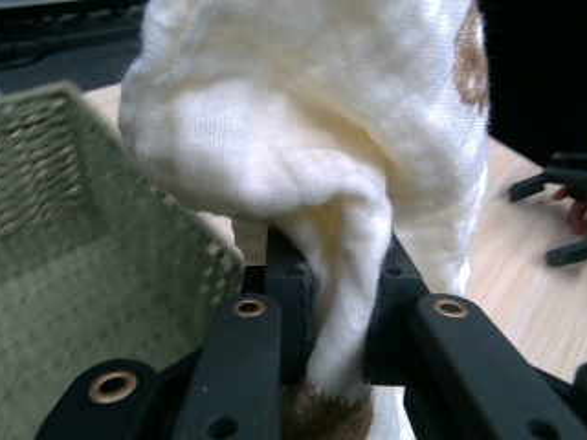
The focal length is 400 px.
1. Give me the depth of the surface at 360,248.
7.9 cm
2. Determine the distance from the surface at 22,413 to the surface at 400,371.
25.1 cm
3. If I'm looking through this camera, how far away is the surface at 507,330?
35.0 cm
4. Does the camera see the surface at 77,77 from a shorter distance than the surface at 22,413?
no
